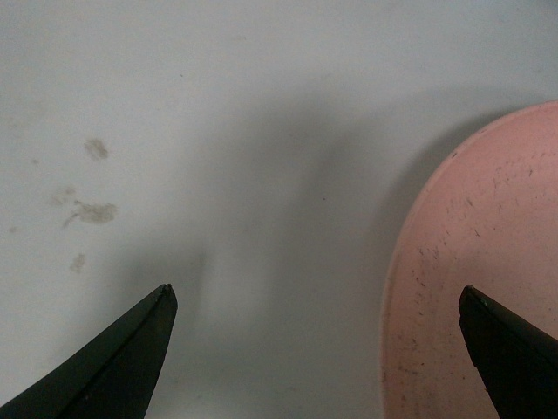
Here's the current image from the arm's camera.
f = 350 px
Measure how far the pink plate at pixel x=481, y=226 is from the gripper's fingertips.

9.2 centimeters

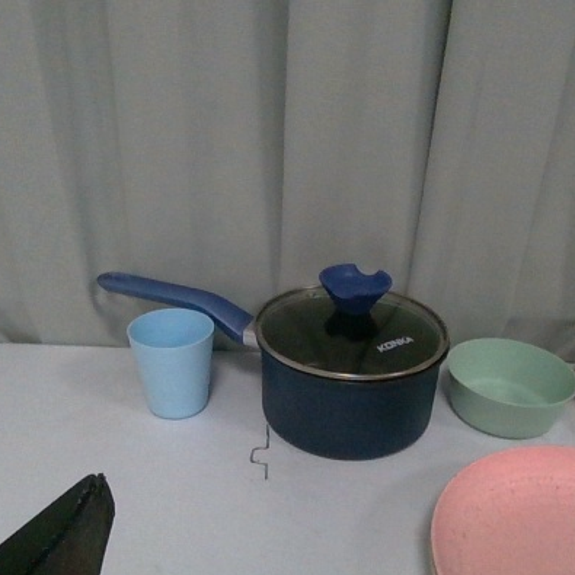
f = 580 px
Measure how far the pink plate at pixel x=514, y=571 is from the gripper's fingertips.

34.7 centimeters

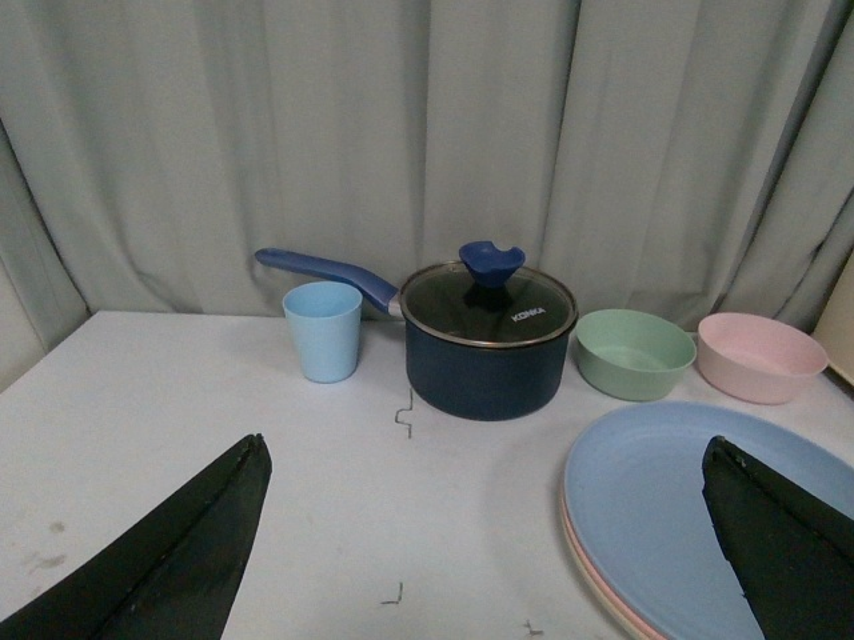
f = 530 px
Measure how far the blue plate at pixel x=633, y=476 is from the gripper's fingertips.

37.6 centimeters

